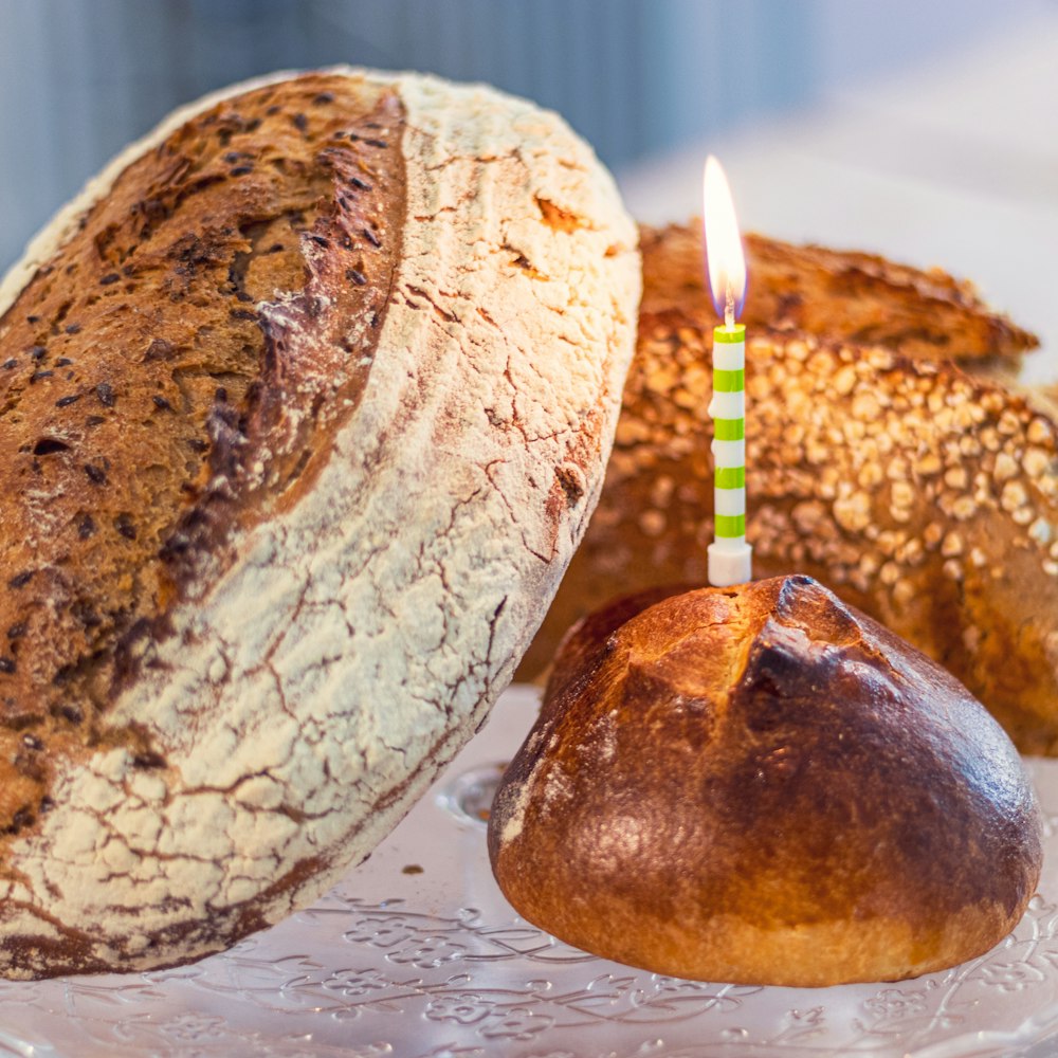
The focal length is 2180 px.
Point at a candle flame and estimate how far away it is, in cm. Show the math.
Pixel: (722, 245)
Edges: (711, 154), (732, 324)
Size in pixels = √((732 − 711)² + (324 − 154)²) = 171 px
True size ≈ 3.1 cm
Distance from the camera = focal length × true size ÷ size in pixels = 2180 × 3.1 ÷ 171 = 39.5 cm
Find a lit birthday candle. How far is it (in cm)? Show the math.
Pixel: (726, 384)
Edges: (710, 156), (732, 581)
Size in pixels = √((732 − 710)² + (581 − 156)²) = 426 px
True size ≈ 7.7 cm
Distance from the camera = focal length × true size ÷ size in pixels = 2180 × 7.7 ÷ 426 = 39.4 cm
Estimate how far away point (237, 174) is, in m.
0.399
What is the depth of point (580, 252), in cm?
40.5
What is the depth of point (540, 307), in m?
0.389
